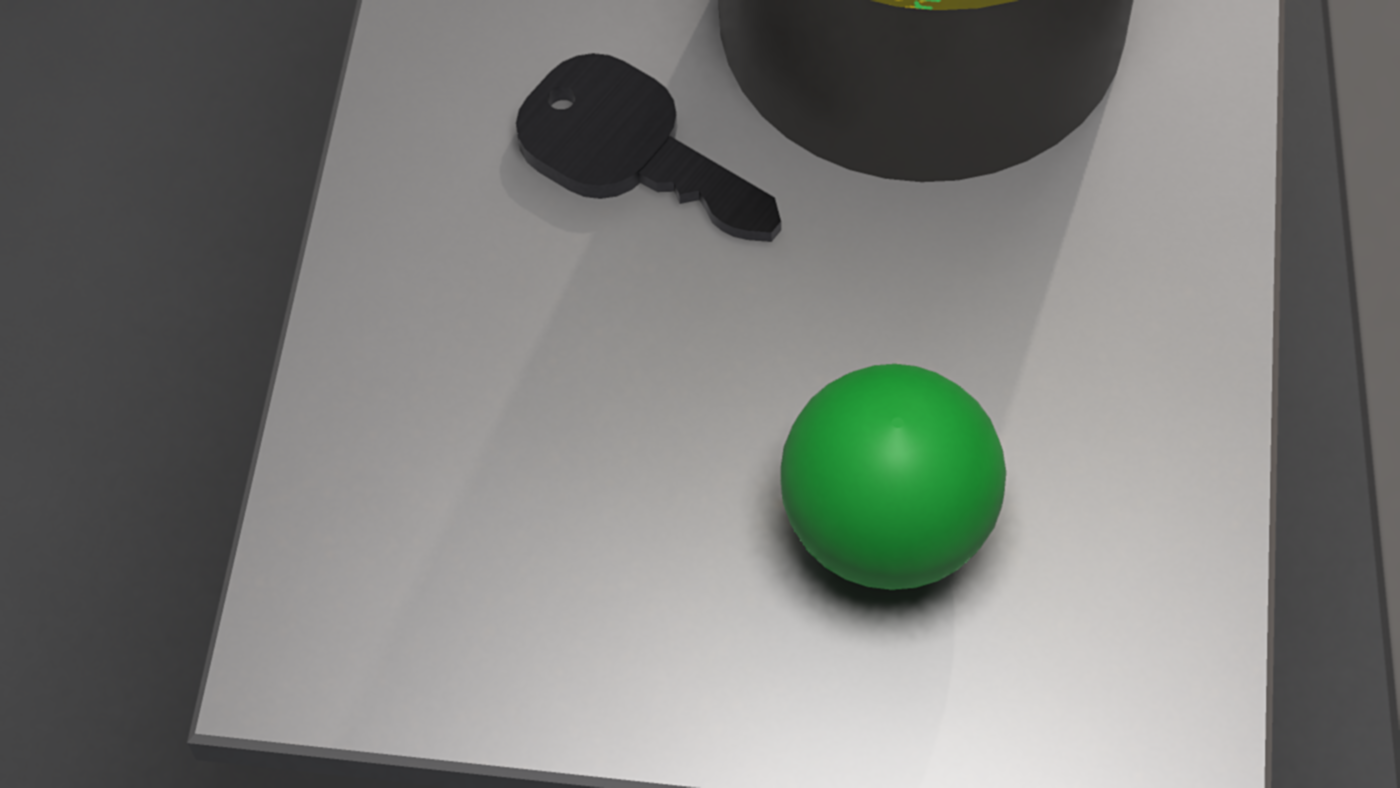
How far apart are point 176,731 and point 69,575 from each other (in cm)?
4.0

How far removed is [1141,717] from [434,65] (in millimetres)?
140

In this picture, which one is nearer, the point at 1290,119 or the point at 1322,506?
the point at 1322,506

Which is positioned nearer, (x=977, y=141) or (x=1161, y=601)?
(x=1161, y=601)

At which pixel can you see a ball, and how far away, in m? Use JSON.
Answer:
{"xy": [893, 476], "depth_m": 0.320}

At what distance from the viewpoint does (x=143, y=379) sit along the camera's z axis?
521 millimetres

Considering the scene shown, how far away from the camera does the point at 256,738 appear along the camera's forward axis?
0.334 meters

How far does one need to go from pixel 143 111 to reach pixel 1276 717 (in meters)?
0.262

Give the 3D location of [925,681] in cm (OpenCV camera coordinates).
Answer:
(2.9, 3.7, 33.6)

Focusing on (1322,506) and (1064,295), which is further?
(1322,506)

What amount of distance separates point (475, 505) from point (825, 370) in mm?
51

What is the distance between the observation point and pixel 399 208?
0.373 metres

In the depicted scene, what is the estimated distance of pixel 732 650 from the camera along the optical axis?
1.110 ft

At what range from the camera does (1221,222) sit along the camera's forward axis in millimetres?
368

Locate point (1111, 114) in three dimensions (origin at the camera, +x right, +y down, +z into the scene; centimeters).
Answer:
(5.9, -4.0, 37.8)

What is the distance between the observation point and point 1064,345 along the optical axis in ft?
1.179

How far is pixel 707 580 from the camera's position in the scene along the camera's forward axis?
34.3 centimetres

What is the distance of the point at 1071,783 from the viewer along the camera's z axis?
0.329m
